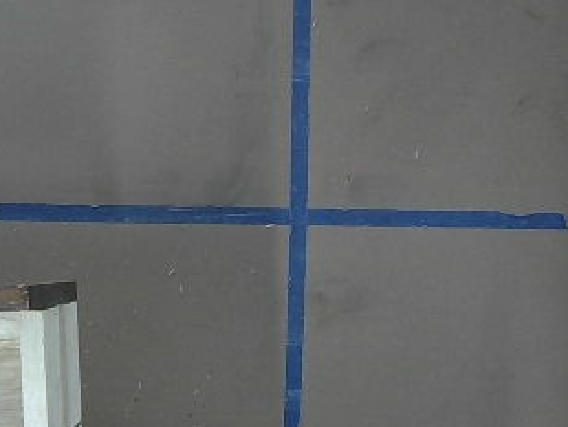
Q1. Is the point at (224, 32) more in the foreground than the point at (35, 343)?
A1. no

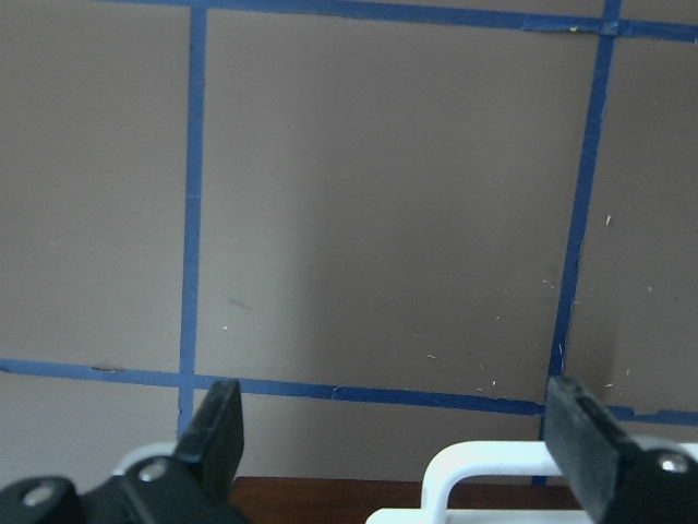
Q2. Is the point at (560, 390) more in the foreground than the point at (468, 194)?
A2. yes

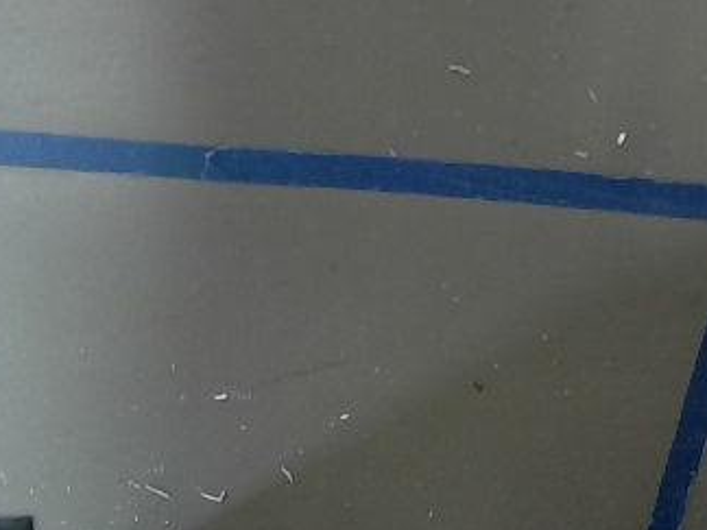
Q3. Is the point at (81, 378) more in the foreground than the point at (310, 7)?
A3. no

